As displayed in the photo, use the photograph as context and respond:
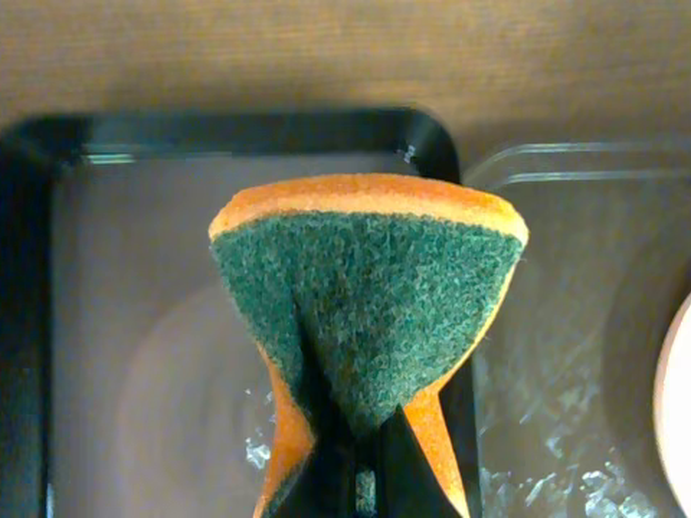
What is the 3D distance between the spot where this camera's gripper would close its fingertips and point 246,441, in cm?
13.7

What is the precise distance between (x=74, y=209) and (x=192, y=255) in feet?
0.19

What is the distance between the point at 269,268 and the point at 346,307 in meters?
0.01

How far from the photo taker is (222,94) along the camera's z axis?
0.772 ft

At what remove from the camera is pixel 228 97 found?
23.5cm

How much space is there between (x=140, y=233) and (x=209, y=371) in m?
0.07

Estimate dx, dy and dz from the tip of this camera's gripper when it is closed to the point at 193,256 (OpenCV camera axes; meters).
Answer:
(-0.075, -0.035, 0.126)

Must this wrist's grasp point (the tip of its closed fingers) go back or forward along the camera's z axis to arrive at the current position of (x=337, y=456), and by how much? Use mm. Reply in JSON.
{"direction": "back", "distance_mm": 25}

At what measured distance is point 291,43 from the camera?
23.9 cm

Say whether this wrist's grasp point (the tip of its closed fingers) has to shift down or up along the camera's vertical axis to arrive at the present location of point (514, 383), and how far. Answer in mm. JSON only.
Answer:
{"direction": "down", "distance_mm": 26}

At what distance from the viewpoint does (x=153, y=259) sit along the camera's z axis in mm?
221

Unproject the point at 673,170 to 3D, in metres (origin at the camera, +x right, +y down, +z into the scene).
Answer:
(0.171, -0.046, 0.233)

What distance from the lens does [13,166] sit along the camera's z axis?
0.654 ft

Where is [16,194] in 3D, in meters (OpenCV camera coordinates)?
(-0.138, -0.027, 0.202)

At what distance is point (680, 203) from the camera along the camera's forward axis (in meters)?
0.23

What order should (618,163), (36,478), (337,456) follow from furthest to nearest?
(618,163), (36,478), (337,456)

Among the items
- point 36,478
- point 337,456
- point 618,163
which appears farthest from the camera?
point 618,163

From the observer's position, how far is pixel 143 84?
0.23 m

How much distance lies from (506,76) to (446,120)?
0.132 feet

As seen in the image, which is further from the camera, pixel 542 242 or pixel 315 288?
pixel 542 242

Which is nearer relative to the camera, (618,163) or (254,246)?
(254,246)

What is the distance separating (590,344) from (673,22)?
0.18 meters

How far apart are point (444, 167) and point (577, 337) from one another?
0.11 meters

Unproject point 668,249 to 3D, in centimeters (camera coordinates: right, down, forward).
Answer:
(16.5, -0.5, 22.8)

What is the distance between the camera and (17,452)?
19.5 cm

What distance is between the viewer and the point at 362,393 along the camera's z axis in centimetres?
8.3

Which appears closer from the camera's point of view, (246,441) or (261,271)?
(261,271)
